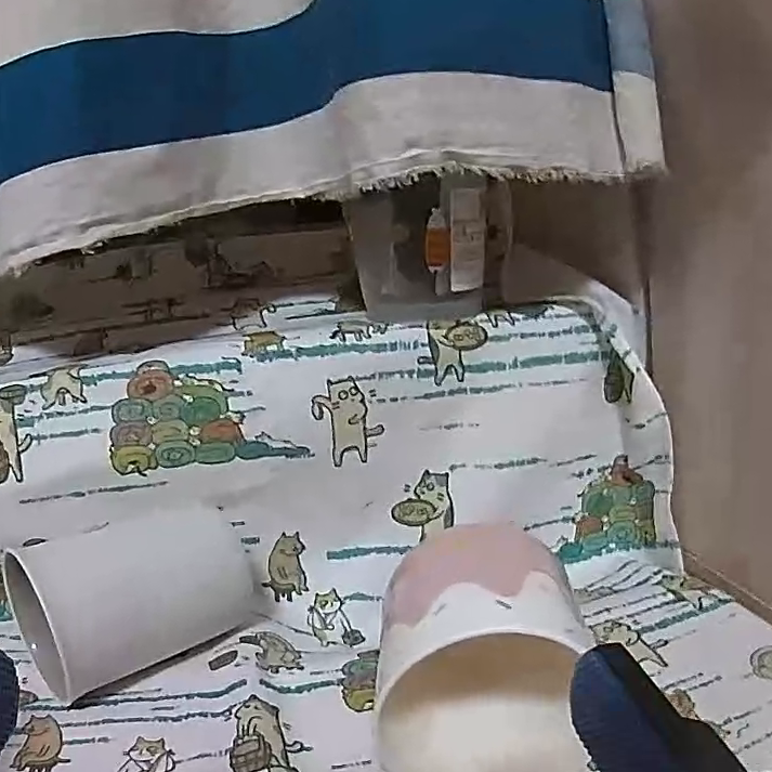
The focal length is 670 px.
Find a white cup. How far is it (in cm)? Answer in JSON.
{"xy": [125, 596], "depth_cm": 29.2}
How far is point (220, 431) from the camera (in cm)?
36.7
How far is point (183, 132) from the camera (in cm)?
32.9
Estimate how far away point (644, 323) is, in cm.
39.4
